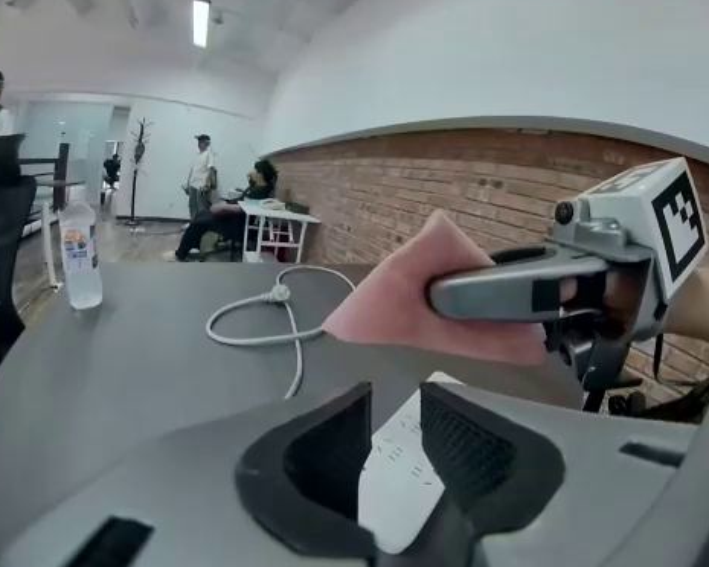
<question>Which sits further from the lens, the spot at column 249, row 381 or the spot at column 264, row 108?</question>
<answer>The spot at column 264, row 108.</answer>
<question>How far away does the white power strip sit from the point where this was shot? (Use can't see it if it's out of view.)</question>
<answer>Roughly 6.9 inches.</answer>
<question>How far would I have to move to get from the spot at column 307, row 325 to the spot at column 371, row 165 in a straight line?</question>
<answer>Roughly 52.4 inches.</answer>
